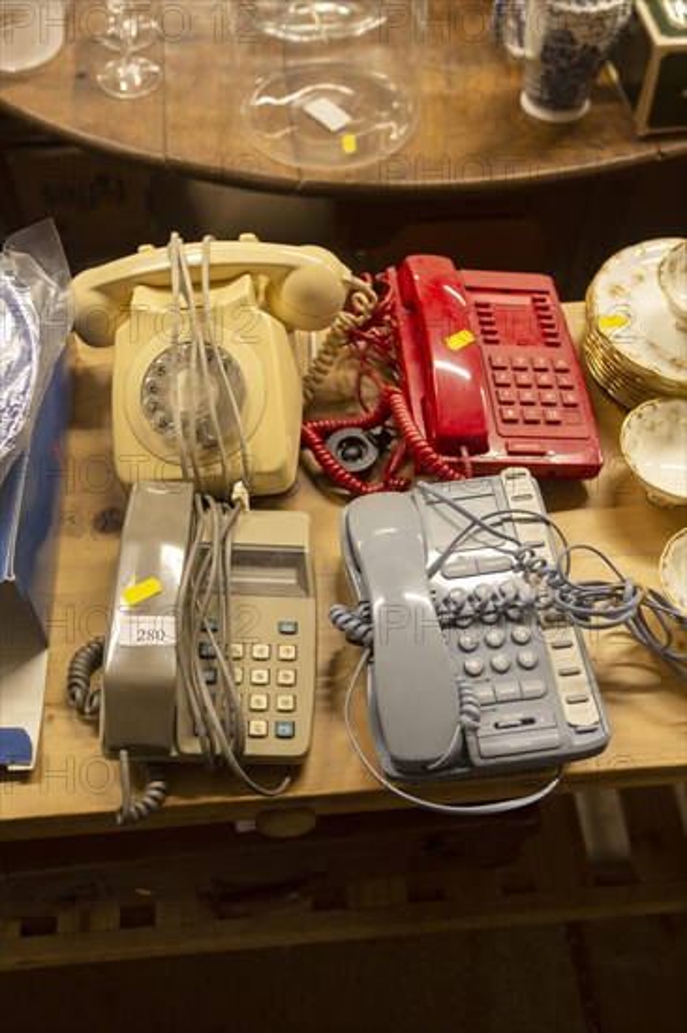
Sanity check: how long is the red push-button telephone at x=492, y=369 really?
0.22 m
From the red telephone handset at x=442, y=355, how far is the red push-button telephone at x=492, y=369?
0.05 m
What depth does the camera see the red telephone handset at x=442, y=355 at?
1.33 m
